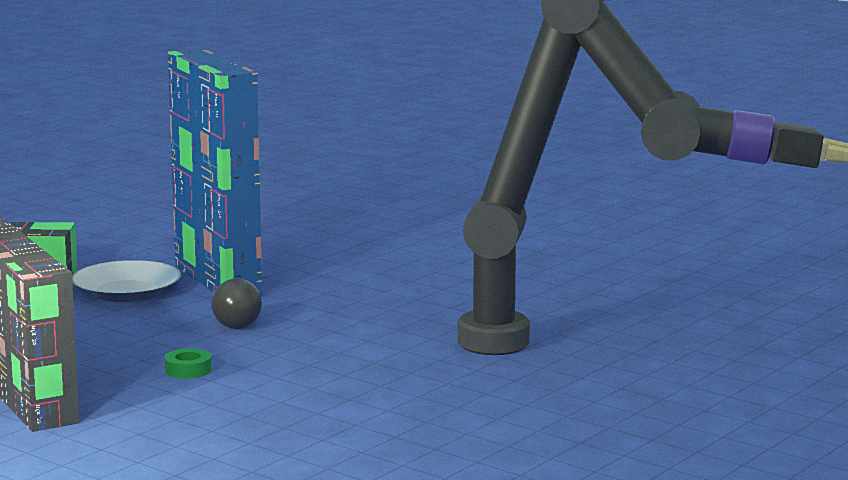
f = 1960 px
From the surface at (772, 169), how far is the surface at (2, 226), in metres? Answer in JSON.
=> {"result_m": 1.53}
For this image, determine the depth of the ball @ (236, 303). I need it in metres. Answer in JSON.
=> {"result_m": 2.56}
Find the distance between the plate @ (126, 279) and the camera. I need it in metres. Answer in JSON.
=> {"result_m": 2.79}
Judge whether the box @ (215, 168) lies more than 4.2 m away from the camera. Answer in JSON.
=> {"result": false}
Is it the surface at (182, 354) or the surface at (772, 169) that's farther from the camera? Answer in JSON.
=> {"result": "surface at (772, 169)"}
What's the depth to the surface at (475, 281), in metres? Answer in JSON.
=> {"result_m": 2.51}
